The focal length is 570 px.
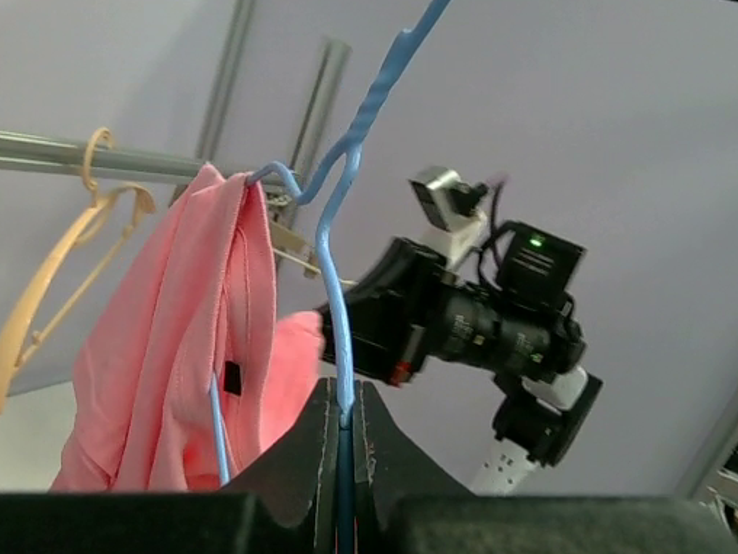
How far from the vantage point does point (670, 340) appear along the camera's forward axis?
2.740 feet

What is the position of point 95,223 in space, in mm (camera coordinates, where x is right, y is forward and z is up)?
(-304, 623, 60)

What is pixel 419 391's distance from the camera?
1.002 m

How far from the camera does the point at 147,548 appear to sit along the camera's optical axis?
1.20 inches

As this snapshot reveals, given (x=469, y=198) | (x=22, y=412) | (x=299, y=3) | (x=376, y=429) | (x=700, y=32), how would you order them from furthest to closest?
1. (x=299, y=3)
2. (x=22, y=412)
3. (x=700, y=32)
4. (x=469, y=198)
5. (x=376, y=429)

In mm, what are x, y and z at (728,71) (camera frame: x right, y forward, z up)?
(484, 783, 275)

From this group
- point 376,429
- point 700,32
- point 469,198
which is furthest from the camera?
point 700,32

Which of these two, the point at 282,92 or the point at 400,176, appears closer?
the point at 400,176

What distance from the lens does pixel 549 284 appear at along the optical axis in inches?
17.24

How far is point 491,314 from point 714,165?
55.5 centimetres

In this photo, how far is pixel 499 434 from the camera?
0.691 meters

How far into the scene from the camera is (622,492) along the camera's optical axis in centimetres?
87.7

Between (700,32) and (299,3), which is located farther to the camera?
(299,3)

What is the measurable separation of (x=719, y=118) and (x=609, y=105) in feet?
0.470

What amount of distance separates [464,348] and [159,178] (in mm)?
440

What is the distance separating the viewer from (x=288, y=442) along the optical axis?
0.311ft

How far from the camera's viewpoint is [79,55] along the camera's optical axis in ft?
2.856

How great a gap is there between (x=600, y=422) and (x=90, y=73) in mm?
974

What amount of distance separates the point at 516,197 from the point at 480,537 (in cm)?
91.3

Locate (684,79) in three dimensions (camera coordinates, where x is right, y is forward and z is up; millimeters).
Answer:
(437, 804, 273)

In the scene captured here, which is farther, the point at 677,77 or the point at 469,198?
the point at 677,77

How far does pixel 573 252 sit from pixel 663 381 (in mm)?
530

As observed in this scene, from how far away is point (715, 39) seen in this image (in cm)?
78.6
